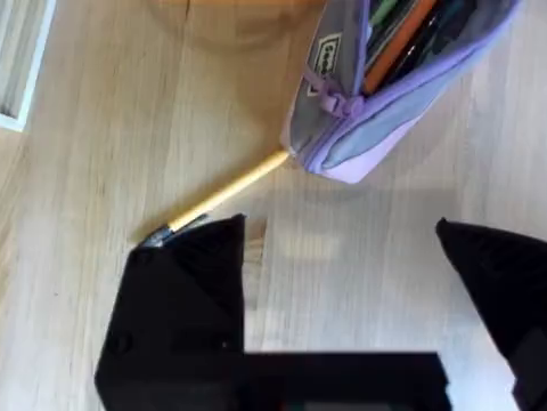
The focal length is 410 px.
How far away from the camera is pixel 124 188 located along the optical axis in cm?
34.9

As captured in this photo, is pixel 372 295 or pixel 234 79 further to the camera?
pixel 234 79

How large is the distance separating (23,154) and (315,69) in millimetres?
275

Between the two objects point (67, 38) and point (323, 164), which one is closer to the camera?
point (323, 164)

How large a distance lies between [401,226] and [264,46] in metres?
0.179

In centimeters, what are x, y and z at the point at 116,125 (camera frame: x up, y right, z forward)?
(7.0, -13.7, 35.4)

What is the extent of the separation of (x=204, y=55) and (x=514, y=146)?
9.73 inches

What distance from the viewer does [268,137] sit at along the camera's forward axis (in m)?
0.334

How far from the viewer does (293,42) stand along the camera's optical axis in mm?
336

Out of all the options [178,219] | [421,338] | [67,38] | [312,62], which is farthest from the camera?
[67,38]

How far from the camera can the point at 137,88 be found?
35.4 cm

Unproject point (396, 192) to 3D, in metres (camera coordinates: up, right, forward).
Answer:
(0.010, 0.091, 0.317)

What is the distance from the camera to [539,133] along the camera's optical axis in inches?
12.08

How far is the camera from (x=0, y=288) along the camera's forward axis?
0.360 meters

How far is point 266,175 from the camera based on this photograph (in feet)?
1.089

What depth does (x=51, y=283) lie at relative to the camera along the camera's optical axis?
35.3 cm

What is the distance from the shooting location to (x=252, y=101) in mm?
338

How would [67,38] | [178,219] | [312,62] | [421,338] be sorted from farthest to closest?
[67,38] → [178,219] → [421,338] → [312,62]

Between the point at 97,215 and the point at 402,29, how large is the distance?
27.7cm

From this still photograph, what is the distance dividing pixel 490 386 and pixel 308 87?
0.241m

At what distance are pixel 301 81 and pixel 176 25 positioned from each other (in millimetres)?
143

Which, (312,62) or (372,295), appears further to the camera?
(372,295)

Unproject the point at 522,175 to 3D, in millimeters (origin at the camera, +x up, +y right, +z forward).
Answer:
(21, 175, 306)
